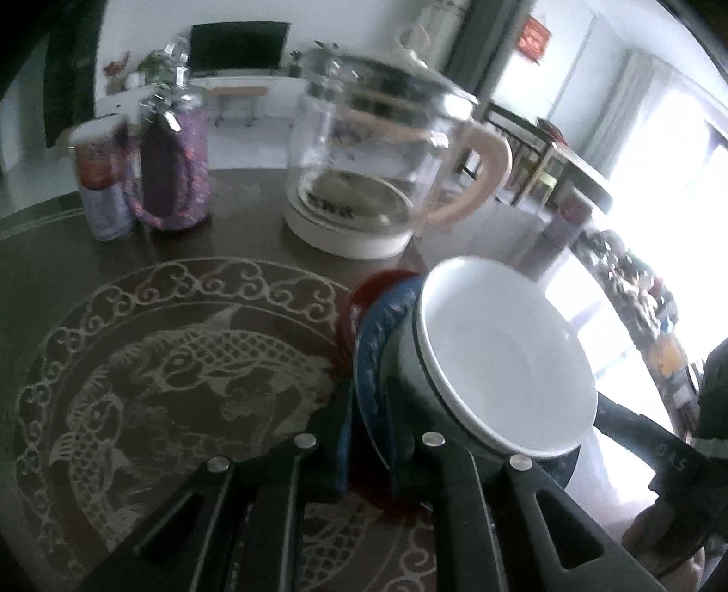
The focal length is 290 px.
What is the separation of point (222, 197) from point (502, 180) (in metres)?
0.303

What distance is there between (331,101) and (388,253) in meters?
0.154

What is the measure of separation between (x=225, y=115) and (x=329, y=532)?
2.672m

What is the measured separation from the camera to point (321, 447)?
0.076 meters

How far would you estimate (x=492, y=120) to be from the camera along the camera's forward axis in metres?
1.739

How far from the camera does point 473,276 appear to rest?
0.461ft

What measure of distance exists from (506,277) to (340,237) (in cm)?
14.9

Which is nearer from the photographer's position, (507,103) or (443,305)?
(443,305)

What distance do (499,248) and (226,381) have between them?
0.379 m

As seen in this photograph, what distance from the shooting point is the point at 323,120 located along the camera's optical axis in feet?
0.616

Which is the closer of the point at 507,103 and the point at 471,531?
the point at 471,531

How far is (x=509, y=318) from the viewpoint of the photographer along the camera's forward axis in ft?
0.462

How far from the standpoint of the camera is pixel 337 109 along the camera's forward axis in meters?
0.178

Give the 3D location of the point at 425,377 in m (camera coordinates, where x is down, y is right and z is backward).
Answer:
(0.029, 0.022, -0.098)

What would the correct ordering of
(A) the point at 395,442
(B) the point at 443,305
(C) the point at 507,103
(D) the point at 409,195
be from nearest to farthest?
(A) the point at 395,442, (B) the point at 443,305, (D) the point at 409,195, (C) the point at 507,103

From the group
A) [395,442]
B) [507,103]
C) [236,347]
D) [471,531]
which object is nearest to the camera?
[471,531]

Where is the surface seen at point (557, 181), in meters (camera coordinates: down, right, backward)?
(-1.305, 2.118, -2.422)

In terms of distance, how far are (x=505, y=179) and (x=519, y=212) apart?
339 millimetres

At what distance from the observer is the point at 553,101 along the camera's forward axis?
1705mm

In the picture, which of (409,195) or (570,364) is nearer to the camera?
(570,364)

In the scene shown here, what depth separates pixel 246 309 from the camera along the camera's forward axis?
0.200m

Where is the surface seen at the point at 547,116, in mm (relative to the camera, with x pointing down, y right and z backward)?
(-1697, 1671, -1832)

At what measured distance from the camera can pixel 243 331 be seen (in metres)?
0.187
